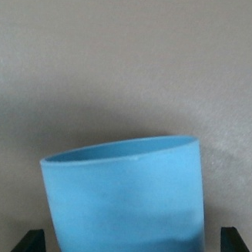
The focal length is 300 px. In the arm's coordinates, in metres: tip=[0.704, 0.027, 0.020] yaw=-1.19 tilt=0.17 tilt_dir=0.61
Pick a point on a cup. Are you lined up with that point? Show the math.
Cup: at (129, 226)
Where the gripper would land: (134, 235)
Gap right in the picture ≈ 0.002 m
Gap up in the picture ≈ 0.016 m
Picture right, in the arm's axes = (cos(yaw), sin(yaw)) = (cos(-1.19), sin(-1.19)) = (0.372, -0.928)
Picture up, in the arm's axes = (-sin(yaw), cos(yaw)) = (0.928, 0.372)
Move = gap right · picture right + gap up · picture up = 0.002 · (0.372, -0.928) + 0.016 · (0.928, 0.372) = (0.016, 0.004) m
Target = tip + move = (0.704, 0.027) + (0.016, 0.004) = (0.720, 0.031) m
Distance to move = √(0.016² + 0.004²) = 0.016 m
Lined up (within 0.02 m)? 0.016 < 0.02, so yes
